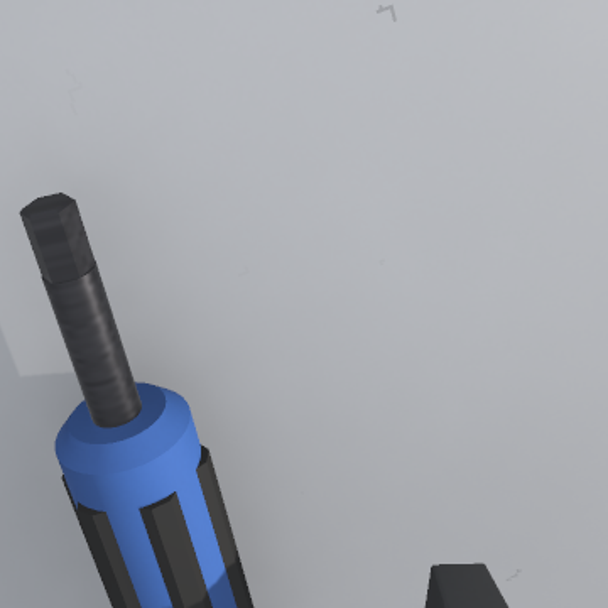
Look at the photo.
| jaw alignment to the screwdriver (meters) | left by 0.009, then up by 0.029 |
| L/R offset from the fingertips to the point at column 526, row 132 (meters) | right by 0.047 |
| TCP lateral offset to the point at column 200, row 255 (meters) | right by 0.001 |
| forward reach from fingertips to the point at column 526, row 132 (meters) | 0.021 |
